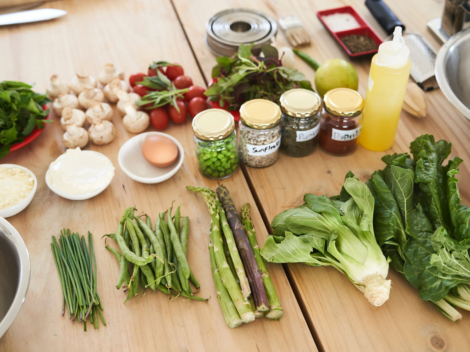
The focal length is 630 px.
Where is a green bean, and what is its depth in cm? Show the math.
Position in the image: (179, 255)
Edge pixels: (168, 211), (188, 292)
Span in the image = √((188 − 168)² + (292 − 211)²) = 83 px
Real span ≈ 11.6 cm
Distance from the camera = focal length × real span ÷ span in the image = 630 × 11.6 ÷ 83 = 88.0 cm
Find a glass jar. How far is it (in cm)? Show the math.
Position in the image: (215, 143)
Edge pixels: (211, 108), (220, 179)
Span in the image = √((220 − 211)² + (179 − 108)²) = 72 px
Real span ≈ 10.8 cm
Distance from the camera = focal length × real span ÷ span in the image = 630 × 10.8 ÷ 72 = 94.5 cm
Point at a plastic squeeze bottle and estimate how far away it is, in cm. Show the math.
Position in the image: (384, 94)
Edge pixels: (373, 149), (399, 27)
Span in the image = √((399 − 373)² + (149 − 27)²) = 125 px
Real span ≈ 19.1 cm
Distance from the camera = focal length × real span ÷ span in the image = 630 × 19.1 ÷ 125 = 96.3 cm
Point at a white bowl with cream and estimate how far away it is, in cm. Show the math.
Position in the image: (79, 174)
Edge pixels: (45, 179), (113, 168)
Span in the image = √((113 − 45)² + (179 − 168)²) = 69 px
Real span ≈ 10.9 cm
Distance from the camera = focal length × real span ÷ span in the image = 630 × 10.9 ÷ 69 = 99.5 cm
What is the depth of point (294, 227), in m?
0.87
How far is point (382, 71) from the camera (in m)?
0.94
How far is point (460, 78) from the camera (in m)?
1.06
